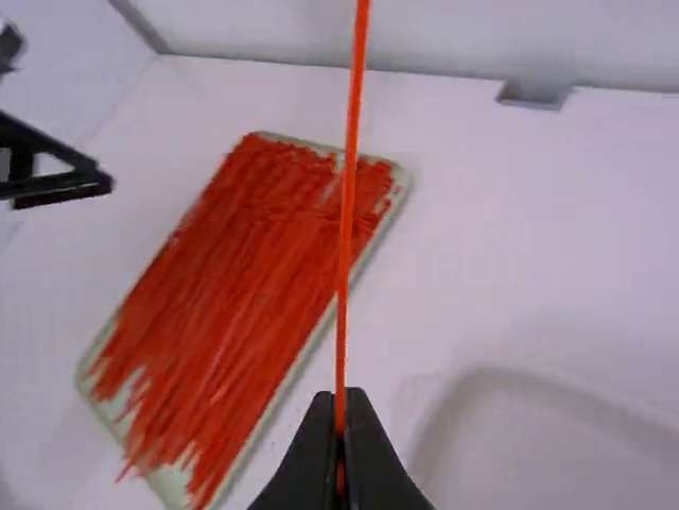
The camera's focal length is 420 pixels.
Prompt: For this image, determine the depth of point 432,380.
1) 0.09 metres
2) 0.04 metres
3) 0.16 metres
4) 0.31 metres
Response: 4

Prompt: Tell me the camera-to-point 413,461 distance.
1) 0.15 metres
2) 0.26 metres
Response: 2

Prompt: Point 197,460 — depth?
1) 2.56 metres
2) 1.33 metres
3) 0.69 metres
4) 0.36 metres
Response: 4

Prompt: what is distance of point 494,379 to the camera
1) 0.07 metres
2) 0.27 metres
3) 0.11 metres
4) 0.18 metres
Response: 2

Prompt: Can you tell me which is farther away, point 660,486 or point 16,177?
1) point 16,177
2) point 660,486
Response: 1

